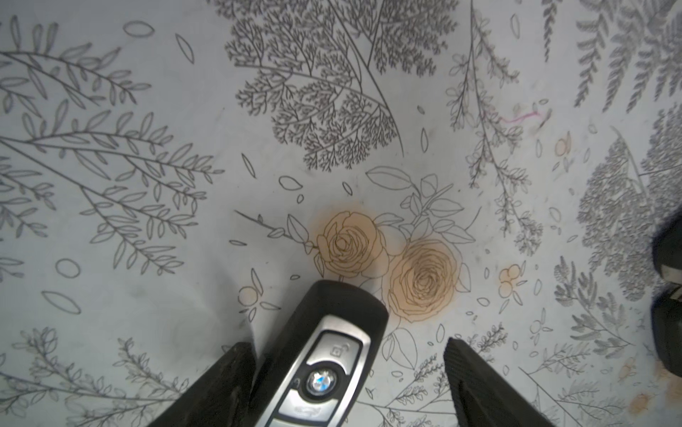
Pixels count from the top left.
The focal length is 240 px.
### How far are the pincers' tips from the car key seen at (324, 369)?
0.5 in

